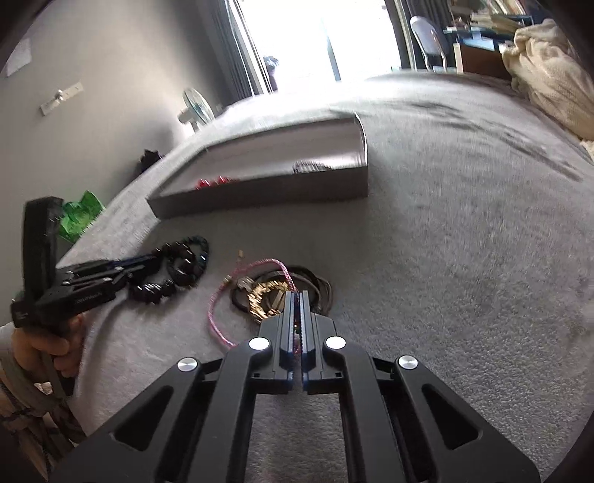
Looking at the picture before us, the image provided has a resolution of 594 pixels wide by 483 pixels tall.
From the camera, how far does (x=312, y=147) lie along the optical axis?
32.4 cm

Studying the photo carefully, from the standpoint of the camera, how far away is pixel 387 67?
5.936 feet

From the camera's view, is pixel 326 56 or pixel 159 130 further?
pixel 326 56

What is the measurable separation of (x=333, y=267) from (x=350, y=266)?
0.012 meters

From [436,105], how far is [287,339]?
0.573 metres

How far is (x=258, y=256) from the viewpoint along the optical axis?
185 millimetres

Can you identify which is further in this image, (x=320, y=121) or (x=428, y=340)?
(x=320, y=121)

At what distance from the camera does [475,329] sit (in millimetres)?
93

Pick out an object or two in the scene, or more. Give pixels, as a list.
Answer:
- pink cord bracelet [219, 312]

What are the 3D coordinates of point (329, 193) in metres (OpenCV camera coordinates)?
(0.033, -0.048, 0.211)

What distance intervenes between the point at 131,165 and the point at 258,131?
1484 mm

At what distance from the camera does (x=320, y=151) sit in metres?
0.308

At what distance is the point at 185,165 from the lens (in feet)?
1.165

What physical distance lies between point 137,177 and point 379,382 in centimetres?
181.2

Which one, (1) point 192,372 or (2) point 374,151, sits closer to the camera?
(1) point 192,372

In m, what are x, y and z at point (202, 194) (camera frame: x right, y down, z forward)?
(-0.104, -0.056, 0.240)

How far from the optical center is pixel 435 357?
92 millimetres

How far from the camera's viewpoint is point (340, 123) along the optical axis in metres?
0.325
